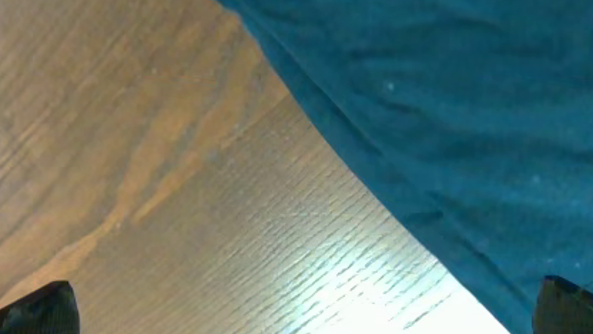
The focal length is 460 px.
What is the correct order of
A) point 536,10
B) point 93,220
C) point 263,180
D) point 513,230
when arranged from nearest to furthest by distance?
1. point 536,10
2. point 513,230
3. point 263,180
4. point 93,220

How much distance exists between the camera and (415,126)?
236 mm

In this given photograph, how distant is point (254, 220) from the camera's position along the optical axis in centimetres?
27.2

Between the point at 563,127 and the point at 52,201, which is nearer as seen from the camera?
the point at 563,127

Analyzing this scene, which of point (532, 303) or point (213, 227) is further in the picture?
point (213, 227)

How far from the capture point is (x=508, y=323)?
249 millimetres

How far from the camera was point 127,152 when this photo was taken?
280 mm

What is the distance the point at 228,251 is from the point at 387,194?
10.1 cm

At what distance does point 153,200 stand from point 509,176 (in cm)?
20.2

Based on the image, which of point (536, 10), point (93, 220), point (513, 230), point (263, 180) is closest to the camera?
point (536, 10)

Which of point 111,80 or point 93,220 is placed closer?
point 111,80

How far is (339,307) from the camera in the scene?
0.273 metres

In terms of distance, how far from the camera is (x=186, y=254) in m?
0.287

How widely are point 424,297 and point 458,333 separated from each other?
0.092 feet

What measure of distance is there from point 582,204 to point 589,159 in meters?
0.023

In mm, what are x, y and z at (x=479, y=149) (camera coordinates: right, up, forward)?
(93, 9, 232)

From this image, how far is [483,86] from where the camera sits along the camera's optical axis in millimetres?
226

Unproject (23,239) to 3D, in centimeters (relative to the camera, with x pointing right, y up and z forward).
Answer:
(-18.1, -4.8, 31.0)

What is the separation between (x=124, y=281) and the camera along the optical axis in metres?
0.300

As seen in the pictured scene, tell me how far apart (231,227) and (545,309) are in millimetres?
204

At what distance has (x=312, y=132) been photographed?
254 millimetres

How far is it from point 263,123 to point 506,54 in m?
0.130

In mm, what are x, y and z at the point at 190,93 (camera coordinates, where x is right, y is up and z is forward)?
(-60, 42, 264)
